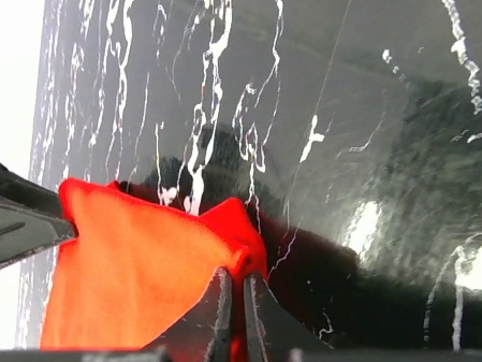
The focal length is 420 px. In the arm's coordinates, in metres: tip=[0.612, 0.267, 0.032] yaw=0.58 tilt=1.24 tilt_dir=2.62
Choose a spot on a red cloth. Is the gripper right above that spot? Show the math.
Red cloth: at (143, 259)
Going straight down, the gripper lands at: (238, 275)
Offset right in the image ≈ -0.076 m
Offset up in the image ≈ 0.008 m
Image right, in the arm's axes = (cos(yaw), sin(yaw)) = (cos(0.58), sin(0.58)) = (0.836, 0.548)
Image up, in the arm's axes = (-sin(yaw), cos(yaw)) = (-0.548, 0.836)
Move = offset right × image right + offset up × image up = -0.076 × (0.836, 0.548) + 0.008 × (-0.548, 0.836) = (-0.068, -0.035) m
New position = tip + move = (0.612, 0.267) + (-0.068, -0.035) = (0.544, 0.232) m
Distance to move = √((-0.068)² + (-0.035)²) = 0.076 m
Lined up (within 0.02 m)? 0.076 ≥ 0.02, so no
